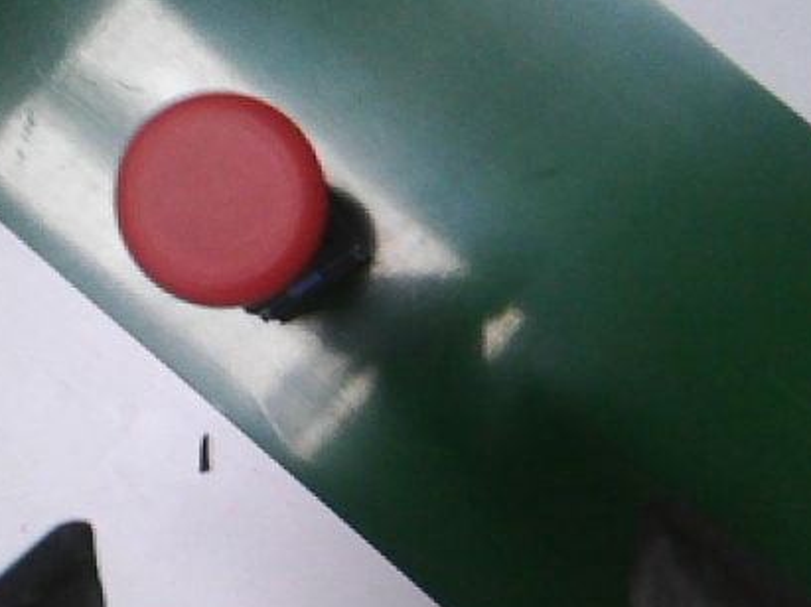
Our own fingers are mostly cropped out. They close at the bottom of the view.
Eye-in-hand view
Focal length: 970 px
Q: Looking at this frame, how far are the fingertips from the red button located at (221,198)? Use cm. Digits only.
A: 5.9
